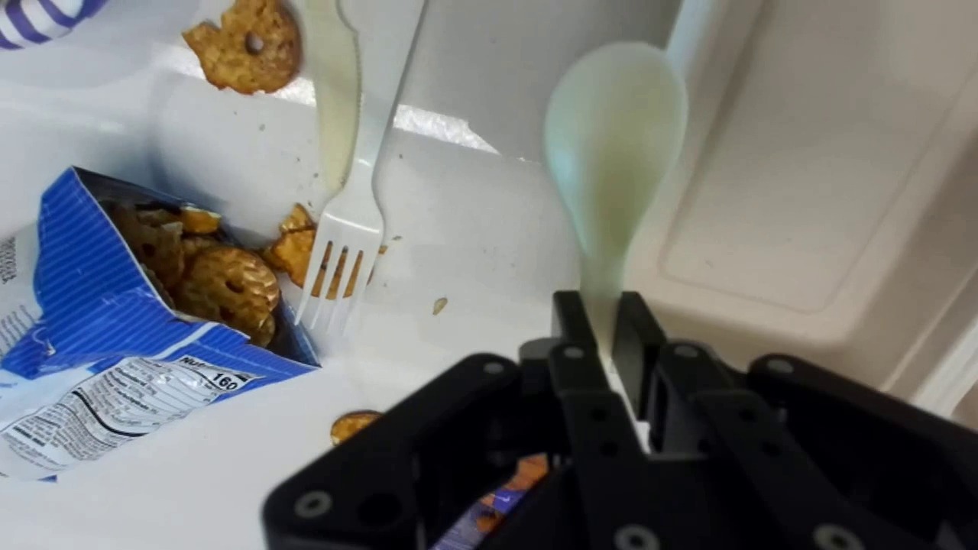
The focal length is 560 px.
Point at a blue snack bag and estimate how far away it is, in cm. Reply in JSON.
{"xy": [115, 305], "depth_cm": 20.0}
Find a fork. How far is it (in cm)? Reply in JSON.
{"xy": [355, 206], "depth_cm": 23.2}
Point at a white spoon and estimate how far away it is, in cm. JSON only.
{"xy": [615, 130], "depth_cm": 15.4}
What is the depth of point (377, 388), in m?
0.284
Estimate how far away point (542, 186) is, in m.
0.227
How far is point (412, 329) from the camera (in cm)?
26.5
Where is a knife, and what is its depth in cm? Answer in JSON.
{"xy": [334, 100], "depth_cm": 21.4}
